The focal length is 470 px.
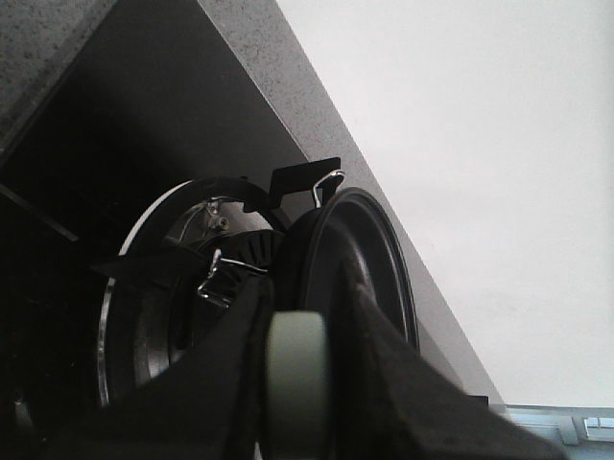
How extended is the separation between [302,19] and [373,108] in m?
0.114

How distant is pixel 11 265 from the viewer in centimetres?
17.3

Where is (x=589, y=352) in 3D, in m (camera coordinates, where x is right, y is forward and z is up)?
(0.480, 0.809, -0.245)

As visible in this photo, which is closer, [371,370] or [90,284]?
[371,370]

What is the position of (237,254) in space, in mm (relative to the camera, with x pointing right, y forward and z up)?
(-31, 205, -20)

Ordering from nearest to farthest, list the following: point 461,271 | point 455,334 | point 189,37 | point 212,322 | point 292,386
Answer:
point 292,386
point 212,322
point 189,37
point 461,271
point 455,334

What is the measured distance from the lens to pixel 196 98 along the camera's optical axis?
0.280 metres

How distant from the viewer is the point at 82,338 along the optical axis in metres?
0.192

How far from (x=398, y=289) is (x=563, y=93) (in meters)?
0.243

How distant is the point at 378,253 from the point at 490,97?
0.216 metres

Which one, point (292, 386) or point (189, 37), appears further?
point (189, 37)

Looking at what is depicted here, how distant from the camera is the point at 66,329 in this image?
0.614 feet

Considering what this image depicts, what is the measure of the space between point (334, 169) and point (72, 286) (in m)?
0.149

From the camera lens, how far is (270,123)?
1.146ft

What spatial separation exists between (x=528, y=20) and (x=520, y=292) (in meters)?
0.456

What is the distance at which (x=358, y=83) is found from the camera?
447mm

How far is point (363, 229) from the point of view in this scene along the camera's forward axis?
0.971ft

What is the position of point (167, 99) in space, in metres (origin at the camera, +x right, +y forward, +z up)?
(-0.077, 0.259, 0.060)

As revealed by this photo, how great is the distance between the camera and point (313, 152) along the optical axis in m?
0.404

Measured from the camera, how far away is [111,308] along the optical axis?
0.194m

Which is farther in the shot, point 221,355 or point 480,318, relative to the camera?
point 480,318

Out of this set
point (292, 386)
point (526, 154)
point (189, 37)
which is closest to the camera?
point (292, 386)

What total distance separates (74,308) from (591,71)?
406mm
